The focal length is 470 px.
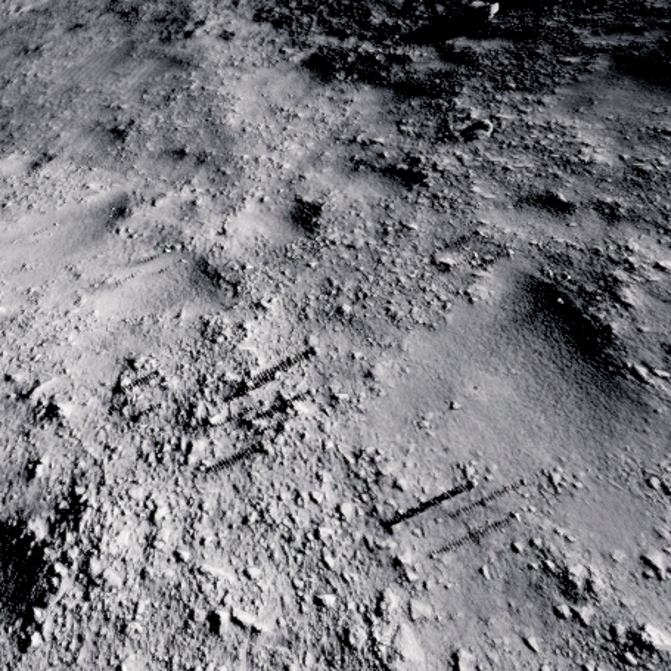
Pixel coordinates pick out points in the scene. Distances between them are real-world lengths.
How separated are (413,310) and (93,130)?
5719 mm

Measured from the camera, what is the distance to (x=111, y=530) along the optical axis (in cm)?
210

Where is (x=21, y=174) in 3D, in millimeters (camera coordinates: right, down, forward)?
(-3891, -1989, 5577)

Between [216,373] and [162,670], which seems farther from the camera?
[216,373]

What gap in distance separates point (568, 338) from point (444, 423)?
95 cm

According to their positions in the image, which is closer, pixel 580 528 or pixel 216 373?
pixel 580 528

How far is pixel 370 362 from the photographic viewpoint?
288 centimetres

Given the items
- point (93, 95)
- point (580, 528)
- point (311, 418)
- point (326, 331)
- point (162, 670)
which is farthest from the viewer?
point (93, 95)

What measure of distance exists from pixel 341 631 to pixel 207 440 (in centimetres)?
112

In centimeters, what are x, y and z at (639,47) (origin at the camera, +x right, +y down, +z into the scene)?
(350, -334, 564)

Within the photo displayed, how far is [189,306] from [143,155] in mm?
3317

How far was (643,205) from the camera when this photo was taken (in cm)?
363

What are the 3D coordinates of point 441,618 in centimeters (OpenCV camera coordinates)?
(40, 109, 187)

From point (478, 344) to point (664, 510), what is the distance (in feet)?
3.86

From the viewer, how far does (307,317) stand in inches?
128

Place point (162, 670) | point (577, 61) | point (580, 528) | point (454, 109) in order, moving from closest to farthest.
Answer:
point (162, 670), point (580, 528), point (454, 109), point (577, 61)

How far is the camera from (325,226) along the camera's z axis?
161 inches

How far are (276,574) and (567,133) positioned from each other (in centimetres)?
461

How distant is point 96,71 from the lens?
26.0 feet

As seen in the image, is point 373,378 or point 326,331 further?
point 326,331

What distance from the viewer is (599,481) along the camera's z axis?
7.18ft

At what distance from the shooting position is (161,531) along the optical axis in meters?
2.10

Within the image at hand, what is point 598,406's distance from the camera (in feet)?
8.09
